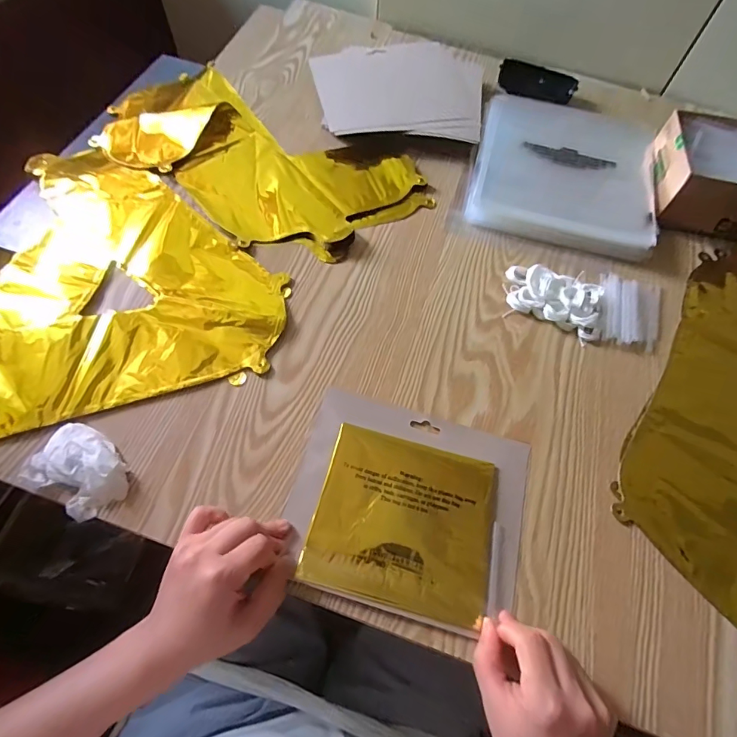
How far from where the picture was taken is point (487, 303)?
1.562 feet

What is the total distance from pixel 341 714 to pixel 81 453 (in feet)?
1.150

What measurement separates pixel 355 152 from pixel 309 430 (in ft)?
1.265

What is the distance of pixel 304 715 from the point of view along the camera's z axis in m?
0.432

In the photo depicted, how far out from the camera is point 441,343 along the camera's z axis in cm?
44.9

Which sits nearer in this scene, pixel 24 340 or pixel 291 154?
pixel 24 340

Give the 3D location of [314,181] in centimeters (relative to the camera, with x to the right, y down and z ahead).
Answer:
(-6.7, -23.2, 54.3)

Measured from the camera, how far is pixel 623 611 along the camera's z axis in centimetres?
34.5

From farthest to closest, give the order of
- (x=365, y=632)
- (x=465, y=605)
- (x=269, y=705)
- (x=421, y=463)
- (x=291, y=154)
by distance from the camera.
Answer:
1. (x=291, y=154)
2. (x=365, y=632)
3. (x=269, y=705)
4. (x=421, y=463)
5. (x=465, y=605)

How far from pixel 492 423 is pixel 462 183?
0.325 metres

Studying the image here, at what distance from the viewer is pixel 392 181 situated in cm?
54.9

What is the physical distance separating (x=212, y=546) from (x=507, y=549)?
0.757 ft

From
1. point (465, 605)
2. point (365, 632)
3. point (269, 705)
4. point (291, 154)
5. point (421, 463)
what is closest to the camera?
point (465, 605)

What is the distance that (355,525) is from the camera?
356 mm

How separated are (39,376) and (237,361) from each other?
7.09 inches

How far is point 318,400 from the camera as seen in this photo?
413 mm

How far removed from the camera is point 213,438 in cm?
39.1

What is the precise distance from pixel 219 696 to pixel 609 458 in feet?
1.438

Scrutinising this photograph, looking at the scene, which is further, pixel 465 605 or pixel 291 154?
pixel 291 154

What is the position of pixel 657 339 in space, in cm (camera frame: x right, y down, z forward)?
(30.6, -3.1, 46.4)

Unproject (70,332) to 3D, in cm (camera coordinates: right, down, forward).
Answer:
(-28.8, -3.4, 42.3)

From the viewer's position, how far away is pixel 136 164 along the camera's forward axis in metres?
0.539
